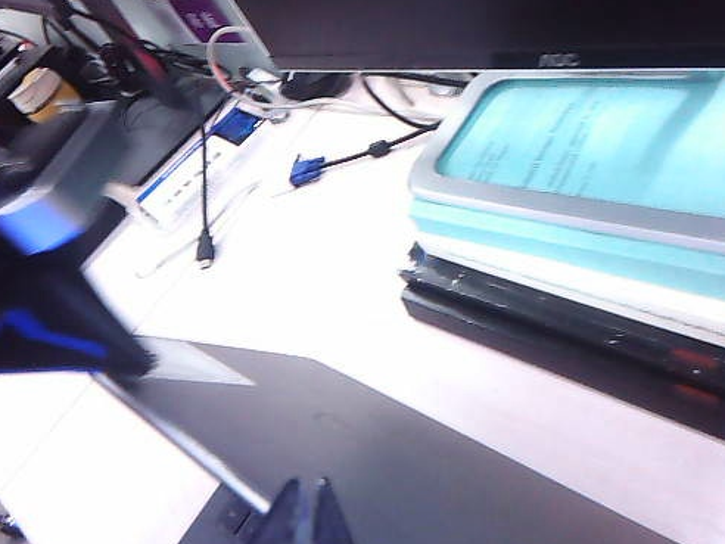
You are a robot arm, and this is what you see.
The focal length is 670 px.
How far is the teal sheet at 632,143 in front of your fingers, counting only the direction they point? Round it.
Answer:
Looks like 0.34 m.
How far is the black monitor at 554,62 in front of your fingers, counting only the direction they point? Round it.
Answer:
Looks like 0.31 m.
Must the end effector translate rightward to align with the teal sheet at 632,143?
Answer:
yes
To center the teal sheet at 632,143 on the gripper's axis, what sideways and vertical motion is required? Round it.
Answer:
Move the gripper 0.17 m to the right and 0.10 m down.
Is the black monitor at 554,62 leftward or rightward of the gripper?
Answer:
Right for the black monitor at 554,62.
